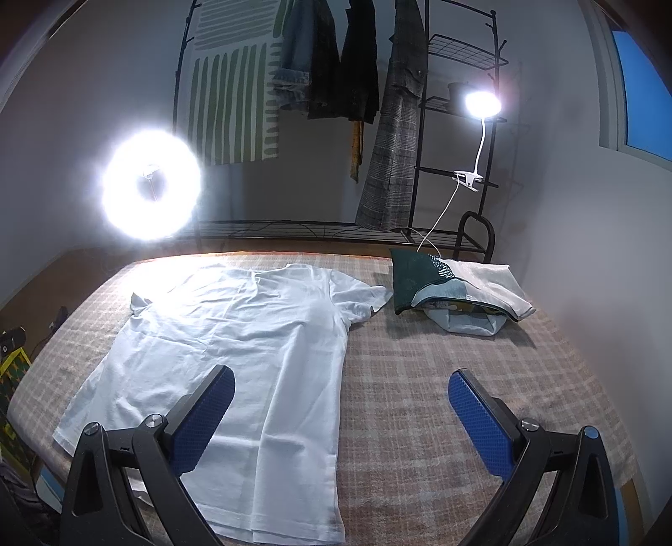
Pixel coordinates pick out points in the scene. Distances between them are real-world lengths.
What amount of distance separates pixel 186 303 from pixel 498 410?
0.516 metres

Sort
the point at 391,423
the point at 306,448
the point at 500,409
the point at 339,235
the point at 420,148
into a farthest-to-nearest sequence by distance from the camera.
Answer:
the point at 339,235 → the point at 420,148 → the point at 391,423 → the point at 306,448 → the point at 500,409

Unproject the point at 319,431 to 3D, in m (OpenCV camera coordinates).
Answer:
(-0.018, 0.154, 0.246)

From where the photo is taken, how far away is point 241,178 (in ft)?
4.860

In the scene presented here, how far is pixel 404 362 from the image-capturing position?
34.9cm

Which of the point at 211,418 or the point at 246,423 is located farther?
the point at 246,423

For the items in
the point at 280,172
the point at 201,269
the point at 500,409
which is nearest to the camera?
the point at 500,409

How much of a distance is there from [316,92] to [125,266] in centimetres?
82.7

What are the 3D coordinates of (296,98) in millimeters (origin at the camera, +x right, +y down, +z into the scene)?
(-132, -615, 666)

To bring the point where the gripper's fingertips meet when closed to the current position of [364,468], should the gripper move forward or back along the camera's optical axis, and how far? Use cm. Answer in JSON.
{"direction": "forward", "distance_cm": 8.4}

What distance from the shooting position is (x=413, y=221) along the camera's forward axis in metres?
1.635

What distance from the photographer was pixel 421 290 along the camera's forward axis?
17.80 inches

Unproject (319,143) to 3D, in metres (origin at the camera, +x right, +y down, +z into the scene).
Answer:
(-0.103, -0.874, 1.381)

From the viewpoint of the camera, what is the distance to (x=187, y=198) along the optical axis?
637 mm

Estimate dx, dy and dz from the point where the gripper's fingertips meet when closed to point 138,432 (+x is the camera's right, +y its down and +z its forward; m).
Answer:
(-0.061, 0.007, -0.079)

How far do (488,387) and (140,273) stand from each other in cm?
84.6

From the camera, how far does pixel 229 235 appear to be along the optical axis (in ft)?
3.550

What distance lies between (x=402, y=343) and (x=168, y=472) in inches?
14.74

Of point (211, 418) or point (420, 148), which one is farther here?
point (420, 148)

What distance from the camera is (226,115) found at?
32.24 inches

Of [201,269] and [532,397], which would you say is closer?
[532,397]

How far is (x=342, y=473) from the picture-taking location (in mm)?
208

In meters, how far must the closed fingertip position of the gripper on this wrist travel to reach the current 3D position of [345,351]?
0.231

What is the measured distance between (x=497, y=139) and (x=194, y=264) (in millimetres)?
1911

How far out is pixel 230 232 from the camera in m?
1.135

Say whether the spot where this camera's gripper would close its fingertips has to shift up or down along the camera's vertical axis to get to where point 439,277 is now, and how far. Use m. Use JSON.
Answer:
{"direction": "up", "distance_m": 0.057}

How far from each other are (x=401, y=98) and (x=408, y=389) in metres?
0.811
